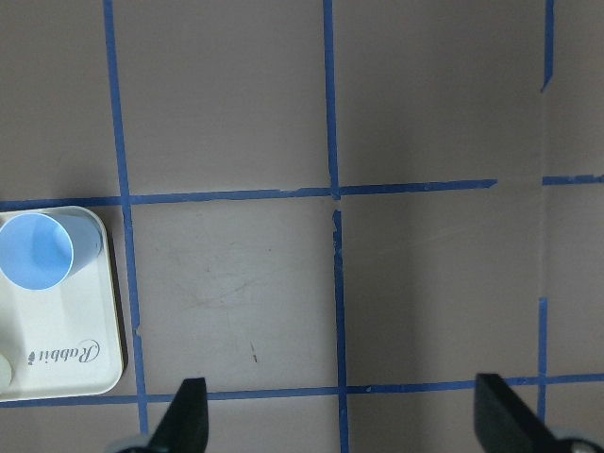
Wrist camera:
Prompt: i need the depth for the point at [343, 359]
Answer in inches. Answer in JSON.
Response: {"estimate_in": 20.7}

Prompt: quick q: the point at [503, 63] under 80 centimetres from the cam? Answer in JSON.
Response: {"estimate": true}

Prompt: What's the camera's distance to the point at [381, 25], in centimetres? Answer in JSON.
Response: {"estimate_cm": 48.2}

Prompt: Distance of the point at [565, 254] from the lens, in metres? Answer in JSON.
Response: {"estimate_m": 0.513}

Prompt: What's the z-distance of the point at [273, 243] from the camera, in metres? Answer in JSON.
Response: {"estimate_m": 0.509}

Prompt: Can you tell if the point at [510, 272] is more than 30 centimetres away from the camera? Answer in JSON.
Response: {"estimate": true}

